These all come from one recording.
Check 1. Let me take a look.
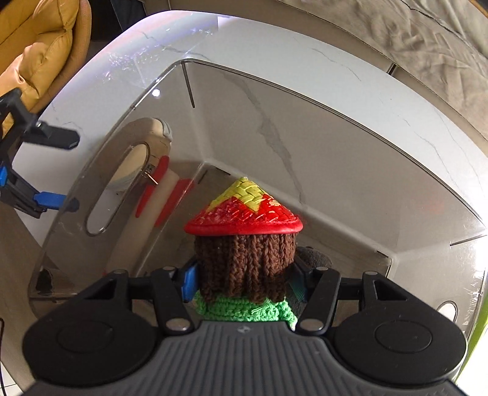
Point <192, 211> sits 254mm from the camera.
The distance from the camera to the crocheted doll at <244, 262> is 101mm.
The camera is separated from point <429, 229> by 157mm.
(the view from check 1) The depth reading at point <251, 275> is 102mm.
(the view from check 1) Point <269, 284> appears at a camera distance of 104mm.
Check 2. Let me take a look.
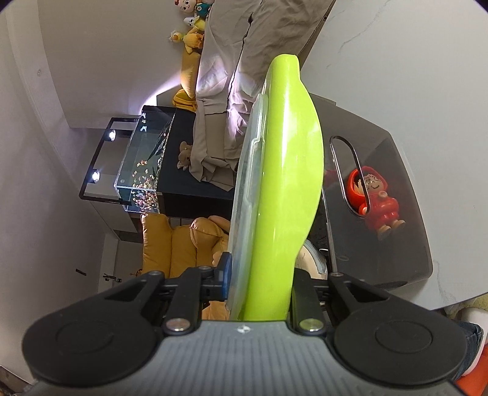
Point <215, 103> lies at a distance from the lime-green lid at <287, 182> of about 1842mm.
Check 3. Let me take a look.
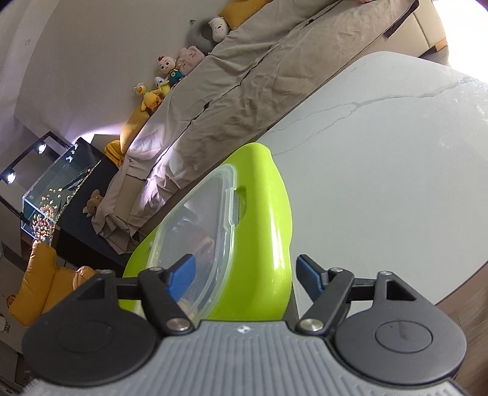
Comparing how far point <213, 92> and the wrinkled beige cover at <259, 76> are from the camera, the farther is point <213, 92>.
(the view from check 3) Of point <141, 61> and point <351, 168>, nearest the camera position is point <351, 168>.
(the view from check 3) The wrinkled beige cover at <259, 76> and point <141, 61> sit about 1154mm from each other.
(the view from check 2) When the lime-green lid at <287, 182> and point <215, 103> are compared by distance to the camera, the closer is the lime-green lid at <287, 182>.
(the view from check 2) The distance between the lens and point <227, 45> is 1272mm.
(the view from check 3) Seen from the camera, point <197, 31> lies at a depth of 1291mm.
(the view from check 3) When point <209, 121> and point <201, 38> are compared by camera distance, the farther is point <201, 38>.
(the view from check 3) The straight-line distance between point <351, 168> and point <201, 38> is 1609mm.
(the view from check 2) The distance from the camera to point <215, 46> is 1283mm.
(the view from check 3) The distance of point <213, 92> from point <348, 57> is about 953mm.
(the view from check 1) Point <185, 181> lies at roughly 258mm from the camera.
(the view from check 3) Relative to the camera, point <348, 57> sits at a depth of 773mm.
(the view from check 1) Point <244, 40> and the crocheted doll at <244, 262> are 430mm apart.
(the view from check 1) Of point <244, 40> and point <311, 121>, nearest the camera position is point <311, 121>.
